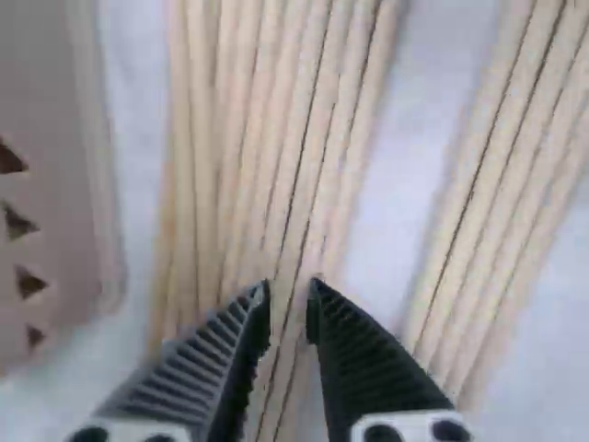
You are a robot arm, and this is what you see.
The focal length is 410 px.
Q: Compared with pixel column 63, row 380, is pixel column 508, row 285 farther from the camera? Return a boolean.
A: False
Q: Compared with pixel column 54, row 390, is pixel column 252, row 236 farther from the camera? Return a boolean.
A: False
Q: Quick check: how far is pixel column 54, row 390 from pixel column 123, row 15? I need it in cm. Roughly is fine. Digits only.
A: 14
Q: i need the depth for pixel column 553, row 253
I need it in cm. Roughly is fine. Digits only.
A: 12
Q: Give me the range from the camera to pixel column 123, row 15. I need it in cm. Roughly is fine. Digits only.
A: 12
Q: What's the camera depth reading for pixel column 495, row 269? I need it in cm. Roughly is fine. Digits only.
A: 12
